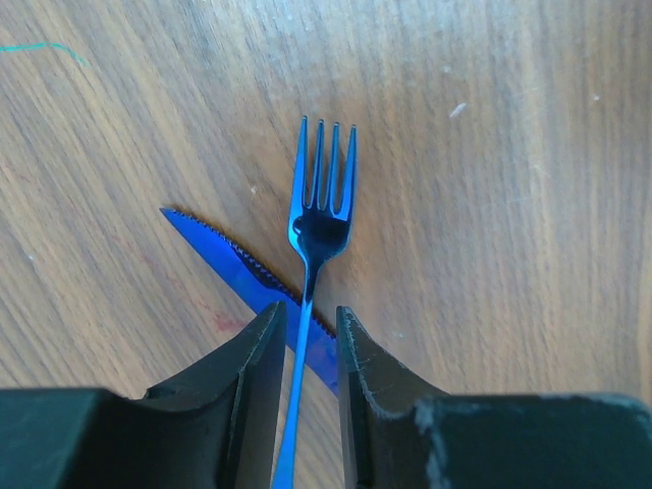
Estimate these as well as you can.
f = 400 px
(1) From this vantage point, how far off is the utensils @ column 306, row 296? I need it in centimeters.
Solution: 16.3 cm
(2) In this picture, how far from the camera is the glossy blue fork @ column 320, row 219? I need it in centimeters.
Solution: 15.1 cm
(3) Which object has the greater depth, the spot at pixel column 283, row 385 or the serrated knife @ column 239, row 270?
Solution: the spot at pixel column 283, row 385
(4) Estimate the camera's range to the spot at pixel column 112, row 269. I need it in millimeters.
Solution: 167 mm
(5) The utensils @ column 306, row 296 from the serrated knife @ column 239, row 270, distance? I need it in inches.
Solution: 1.1 in
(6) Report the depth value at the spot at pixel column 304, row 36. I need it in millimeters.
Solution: 131 mm
